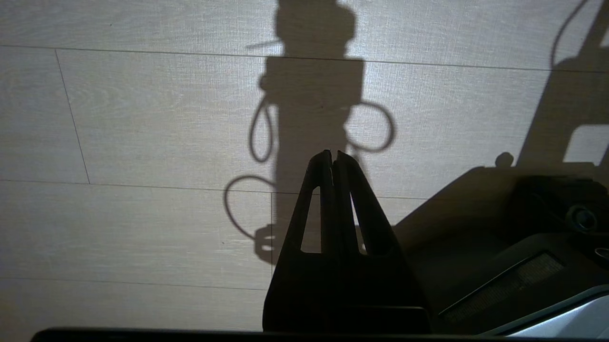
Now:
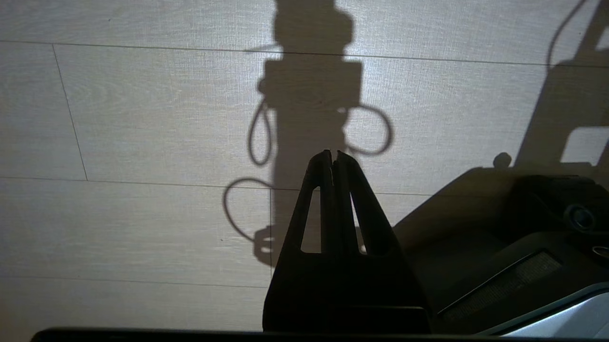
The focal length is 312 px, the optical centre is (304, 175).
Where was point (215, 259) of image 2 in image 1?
[217, 261]
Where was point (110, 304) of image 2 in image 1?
[112, 305]
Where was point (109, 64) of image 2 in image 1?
[111, 68]
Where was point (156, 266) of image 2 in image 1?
[158, 268]
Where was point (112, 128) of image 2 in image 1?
[114, 131]
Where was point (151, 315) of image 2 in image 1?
[153, 316]
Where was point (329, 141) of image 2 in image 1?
[330, 146]
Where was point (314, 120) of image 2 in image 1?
[315, 125]
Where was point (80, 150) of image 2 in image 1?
[82, 154]
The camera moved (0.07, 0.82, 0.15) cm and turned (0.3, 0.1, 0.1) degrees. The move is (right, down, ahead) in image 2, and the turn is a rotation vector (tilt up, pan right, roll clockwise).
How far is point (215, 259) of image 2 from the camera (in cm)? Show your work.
Same point in image 1: (217, 261)
Lens distortion: small
Without the rotation = (217, 261) rotated by (-0.3, -0.1, -0.1) degrees = (216, 263)
Disparity in y = 263 − 259 = 4 px, too small to triangulate
Depth by eye ≈ 53.5 cm
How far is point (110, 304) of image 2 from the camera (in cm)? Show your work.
Same point in image 1: (112, 305)
Lens distortion: small
Without the rotation = (112, 305) rotated by (-0.3, -0.1, -0.1) degrees = (111, 307)
Disparity in y = 307 − 304 = 3 px, too small to triangulate
Depth by eye ≈ 58.9 cm
